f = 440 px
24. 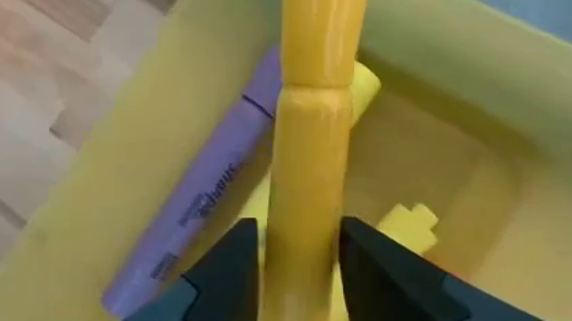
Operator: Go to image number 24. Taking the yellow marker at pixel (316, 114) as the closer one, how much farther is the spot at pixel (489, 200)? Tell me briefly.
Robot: Around 64 millimetres, I think.
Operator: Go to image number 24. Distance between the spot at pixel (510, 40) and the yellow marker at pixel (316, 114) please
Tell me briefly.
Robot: Around 61 millimetres.
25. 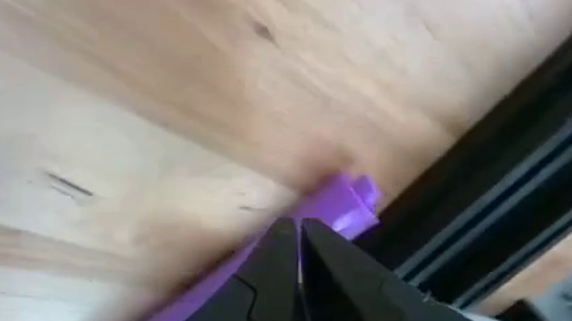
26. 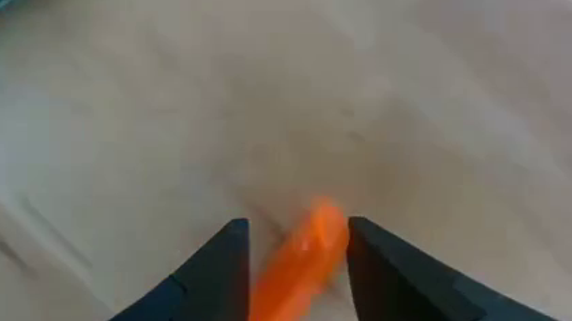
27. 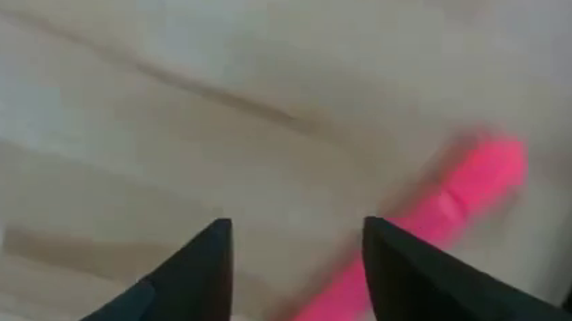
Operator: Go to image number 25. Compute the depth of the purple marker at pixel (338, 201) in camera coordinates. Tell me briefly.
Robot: The depth is 130 millimetres.
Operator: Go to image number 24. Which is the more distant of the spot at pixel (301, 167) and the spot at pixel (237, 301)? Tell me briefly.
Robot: Probably the spot at pixel (301, 167).
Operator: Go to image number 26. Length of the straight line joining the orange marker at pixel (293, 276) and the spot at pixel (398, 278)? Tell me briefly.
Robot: About 35 millimetres, straight-line.
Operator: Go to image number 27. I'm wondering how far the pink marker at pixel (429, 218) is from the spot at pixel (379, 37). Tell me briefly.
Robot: Best guess: 64 millimetres.
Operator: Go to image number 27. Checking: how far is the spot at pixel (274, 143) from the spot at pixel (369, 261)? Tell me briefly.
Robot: Around 68 millimetres.
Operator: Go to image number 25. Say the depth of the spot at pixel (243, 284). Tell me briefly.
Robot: Somewhere near 71 millimetres.
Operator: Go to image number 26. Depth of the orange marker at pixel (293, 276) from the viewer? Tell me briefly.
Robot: About 106 millimetres.
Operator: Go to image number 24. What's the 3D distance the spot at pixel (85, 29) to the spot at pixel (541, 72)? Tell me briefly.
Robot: About 184 millimetres.
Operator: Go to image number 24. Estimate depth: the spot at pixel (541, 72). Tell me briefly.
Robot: Around 119 millimetres.
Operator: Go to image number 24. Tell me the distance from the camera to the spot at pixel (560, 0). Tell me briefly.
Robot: Close to 169 millimetres.
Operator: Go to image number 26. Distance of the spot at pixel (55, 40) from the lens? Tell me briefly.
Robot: About 100 millimetres.
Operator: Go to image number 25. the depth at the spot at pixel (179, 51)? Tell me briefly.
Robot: Its depth is about 94 millimetres.
